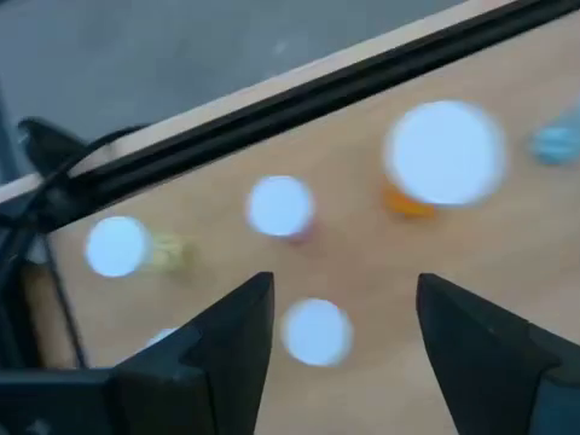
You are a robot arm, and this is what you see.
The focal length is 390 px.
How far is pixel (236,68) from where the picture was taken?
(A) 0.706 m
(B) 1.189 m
(B) 1.189 m
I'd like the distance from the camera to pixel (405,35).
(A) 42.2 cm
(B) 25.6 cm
(B) 25.6 cm
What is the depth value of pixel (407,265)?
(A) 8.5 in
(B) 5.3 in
(A) 8.5 in
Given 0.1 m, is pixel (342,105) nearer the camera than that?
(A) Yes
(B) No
(B) No
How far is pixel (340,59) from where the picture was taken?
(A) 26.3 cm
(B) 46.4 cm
(A) 26.3 cm
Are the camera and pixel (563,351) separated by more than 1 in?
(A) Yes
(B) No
(A) Yes
